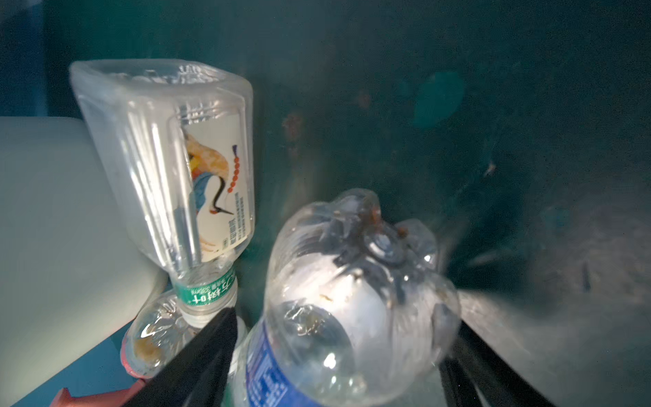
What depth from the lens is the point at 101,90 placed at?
7.9cm

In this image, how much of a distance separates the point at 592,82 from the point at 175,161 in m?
0.137

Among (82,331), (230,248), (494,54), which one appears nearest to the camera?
(494,54)

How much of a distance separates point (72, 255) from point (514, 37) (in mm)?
291

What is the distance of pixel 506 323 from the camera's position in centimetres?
9.6

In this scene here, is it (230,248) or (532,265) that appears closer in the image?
(532,265)

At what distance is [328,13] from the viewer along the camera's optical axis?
9.1cm

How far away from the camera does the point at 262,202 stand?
0.150 metres

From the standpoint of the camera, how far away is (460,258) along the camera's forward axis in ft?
0.318

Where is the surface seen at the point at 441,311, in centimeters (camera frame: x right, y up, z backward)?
(4.0, -3.4, -8.2)

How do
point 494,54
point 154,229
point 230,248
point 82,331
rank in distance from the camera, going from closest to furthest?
point 494,54, point 154,229, point 230,248, point 82,331

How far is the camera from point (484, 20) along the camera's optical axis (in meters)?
0.068

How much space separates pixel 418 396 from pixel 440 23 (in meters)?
0.165

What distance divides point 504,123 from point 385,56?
0.047 m

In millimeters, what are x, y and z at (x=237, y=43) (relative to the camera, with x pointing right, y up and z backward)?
(-47, 81, -120)

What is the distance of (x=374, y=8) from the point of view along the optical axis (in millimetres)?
82

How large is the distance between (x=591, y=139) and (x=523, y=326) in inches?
2.68

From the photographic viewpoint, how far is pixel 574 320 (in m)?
0.084

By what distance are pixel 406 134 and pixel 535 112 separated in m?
0.040

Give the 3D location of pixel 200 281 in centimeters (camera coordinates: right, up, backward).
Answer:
(-7.5, -4.4, -14.4)

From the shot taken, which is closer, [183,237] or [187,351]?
[187,351]

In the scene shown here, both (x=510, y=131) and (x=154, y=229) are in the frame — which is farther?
(x=154, y=229)

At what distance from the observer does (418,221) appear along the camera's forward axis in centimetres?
10.1
